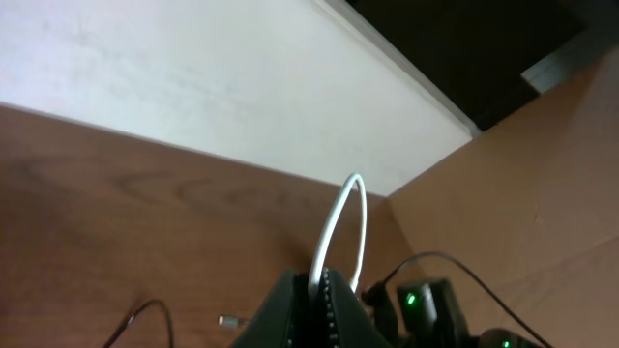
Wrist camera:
From this vantage point, how far off is the surface at (x=327, y=120)? Reply in plain English. -> Looking through the camera, the surface at (x=327, y=120) is about 68.4cm away.
Depth of the surface at (x=383, y=141) from the viewer? Reply in plain English. -> The surface at (x=383, y=141) sits 83.3cm from the camera.
depth check: the surface at (x=506, y=169) beyond the surface at (x=109, y=142)? Reply YES or NO. -> YES.
Depth order question: does the surface at (x=323, y=130) come after the surface at (x=450, y=187) going away from the camera? Reply YES or NO. -> NO.
Please tell me the depth of the surface at (x=595, y=290) as seen from the camera. Reply in plain English. -> Seen from the camera, the surface at (x=595, y=290) lies at a depth of 75.3cm.
I want to know how far the surface at (x=595, y=290) is from the surface at (x=323, y=130). Reply in plain English. -> The actual distance between the surface at (x=595, y=290) and the surface at (x=323, y=130) is close to 76.3cm.
